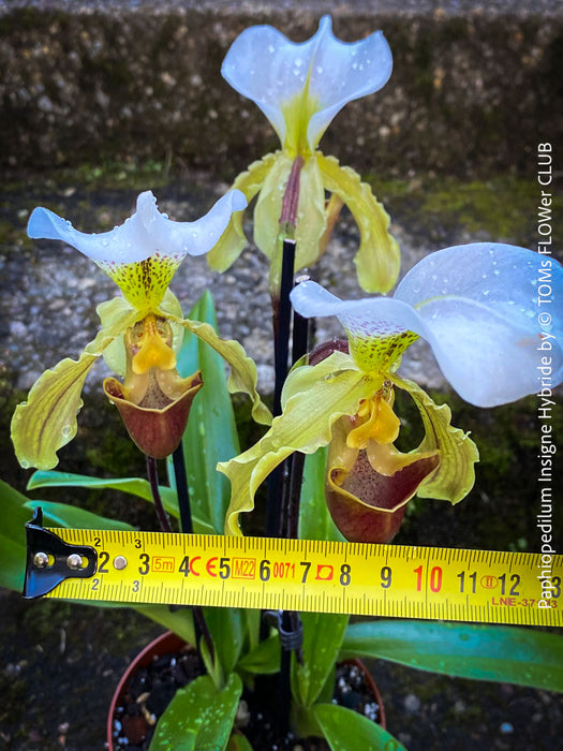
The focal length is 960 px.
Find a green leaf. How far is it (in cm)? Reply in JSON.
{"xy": [207, 427], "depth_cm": 30.4}
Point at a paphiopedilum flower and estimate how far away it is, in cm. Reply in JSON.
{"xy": [134, 322], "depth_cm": 24.2}
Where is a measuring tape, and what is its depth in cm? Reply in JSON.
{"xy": [294, 575], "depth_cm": 23.4}
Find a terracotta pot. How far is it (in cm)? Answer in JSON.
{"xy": [178, 646], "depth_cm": 32.5}
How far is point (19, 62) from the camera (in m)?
0.429
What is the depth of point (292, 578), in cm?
23.4
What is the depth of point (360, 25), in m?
0.427
